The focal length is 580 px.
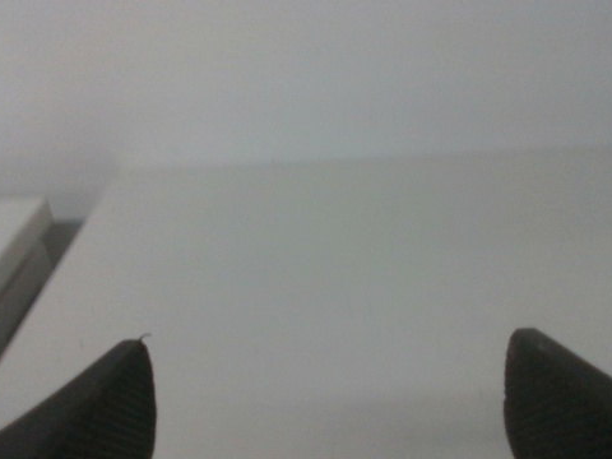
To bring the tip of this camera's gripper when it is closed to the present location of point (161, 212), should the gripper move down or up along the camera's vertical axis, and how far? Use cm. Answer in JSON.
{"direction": "up", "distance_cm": 4.8}

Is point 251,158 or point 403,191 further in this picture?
point 251,158

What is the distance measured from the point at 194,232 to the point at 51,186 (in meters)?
0.23

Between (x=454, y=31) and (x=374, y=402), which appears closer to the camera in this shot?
(x=374, y=402)

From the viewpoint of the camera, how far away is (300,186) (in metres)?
0.60

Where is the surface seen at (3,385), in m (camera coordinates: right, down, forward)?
(-0.192, 0.099, 0.369)

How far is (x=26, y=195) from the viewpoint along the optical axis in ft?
2.14

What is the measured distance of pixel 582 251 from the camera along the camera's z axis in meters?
0.47

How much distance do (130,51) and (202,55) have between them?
7.0 centimetres

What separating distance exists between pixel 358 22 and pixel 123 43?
234 millimetres

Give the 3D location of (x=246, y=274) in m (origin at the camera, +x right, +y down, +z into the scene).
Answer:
(-0.047, 0.036, 0.462)

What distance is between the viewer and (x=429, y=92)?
2.002 feet

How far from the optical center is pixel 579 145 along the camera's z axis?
0.65 metres

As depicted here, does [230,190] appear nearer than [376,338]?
No

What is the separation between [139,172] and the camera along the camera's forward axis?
2.119 feet

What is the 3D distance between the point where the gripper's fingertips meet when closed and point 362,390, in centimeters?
24.0

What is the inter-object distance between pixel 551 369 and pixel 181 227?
46.4 cm

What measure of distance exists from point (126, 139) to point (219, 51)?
0.14 m

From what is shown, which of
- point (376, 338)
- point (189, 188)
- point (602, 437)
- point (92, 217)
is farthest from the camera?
point (189, 188)

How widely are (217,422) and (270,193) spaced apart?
0.982 feet

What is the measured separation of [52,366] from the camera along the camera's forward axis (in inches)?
15.00

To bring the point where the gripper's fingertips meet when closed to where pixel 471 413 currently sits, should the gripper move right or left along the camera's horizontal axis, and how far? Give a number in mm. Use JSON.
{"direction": "right", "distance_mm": 89}

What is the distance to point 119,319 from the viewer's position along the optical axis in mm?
419

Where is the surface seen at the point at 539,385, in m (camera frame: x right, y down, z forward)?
(0.042, 0.028, 0.103)

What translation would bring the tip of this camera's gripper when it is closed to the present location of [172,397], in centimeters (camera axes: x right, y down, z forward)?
(-8.5, 7.0, 23.1)

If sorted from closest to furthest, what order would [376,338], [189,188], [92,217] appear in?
[376,338] < [92,217] < [189,188]

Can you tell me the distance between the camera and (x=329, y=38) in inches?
22.77
